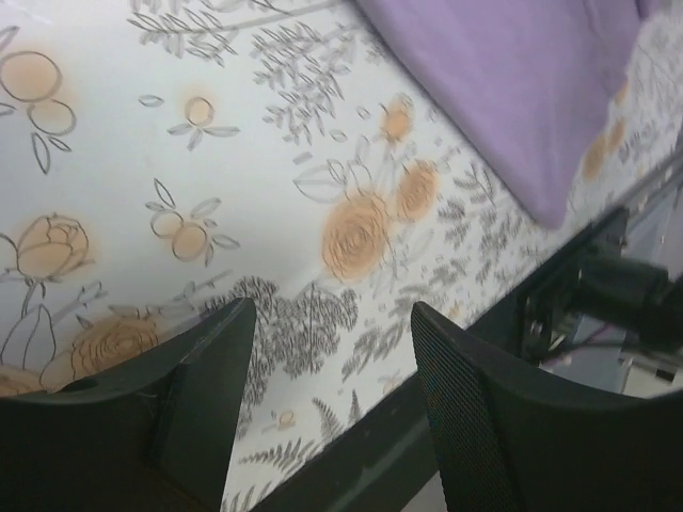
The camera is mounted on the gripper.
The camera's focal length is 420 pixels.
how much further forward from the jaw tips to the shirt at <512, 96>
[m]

0.141 m from the fingertips.

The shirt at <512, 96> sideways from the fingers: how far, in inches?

4.0 in to the right, roughly.

